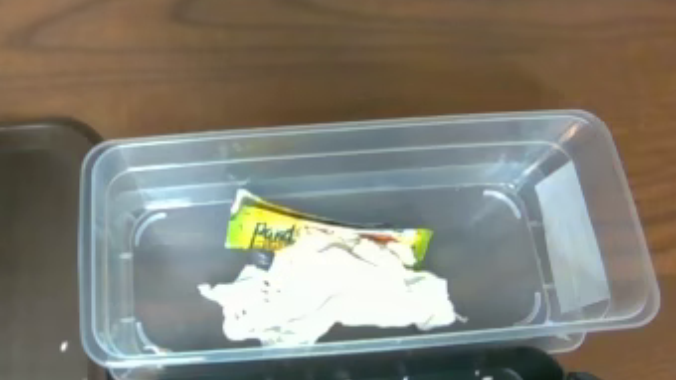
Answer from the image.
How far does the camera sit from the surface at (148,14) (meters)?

approx. 0.522 meters

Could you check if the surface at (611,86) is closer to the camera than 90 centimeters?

yep

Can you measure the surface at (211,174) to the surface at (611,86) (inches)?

approx. 13.4 inches

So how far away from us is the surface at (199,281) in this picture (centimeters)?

approx. 44.4 centimeters

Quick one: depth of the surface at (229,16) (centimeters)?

approx. 53.4 centimeters

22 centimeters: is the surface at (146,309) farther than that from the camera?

yep

